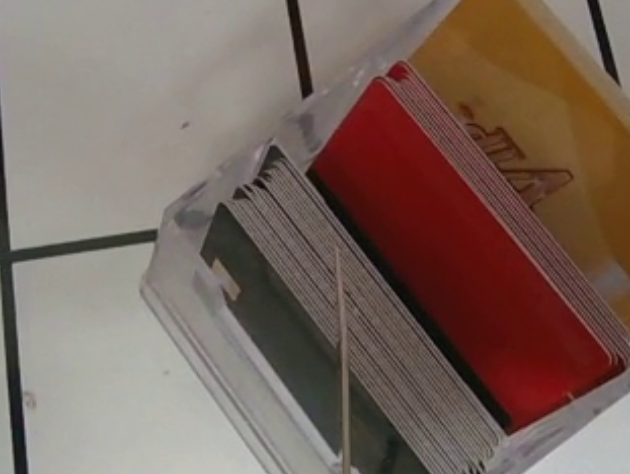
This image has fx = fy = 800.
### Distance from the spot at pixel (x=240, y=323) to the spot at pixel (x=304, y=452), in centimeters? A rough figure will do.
4

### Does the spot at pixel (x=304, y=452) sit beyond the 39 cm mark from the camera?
No

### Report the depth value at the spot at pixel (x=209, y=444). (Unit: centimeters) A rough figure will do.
23

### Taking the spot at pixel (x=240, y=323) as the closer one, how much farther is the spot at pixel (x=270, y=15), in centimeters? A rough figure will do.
6

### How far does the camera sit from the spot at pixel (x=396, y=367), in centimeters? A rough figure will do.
18

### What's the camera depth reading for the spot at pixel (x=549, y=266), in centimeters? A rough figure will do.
18

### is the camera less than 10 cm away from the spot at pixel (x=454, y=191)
No

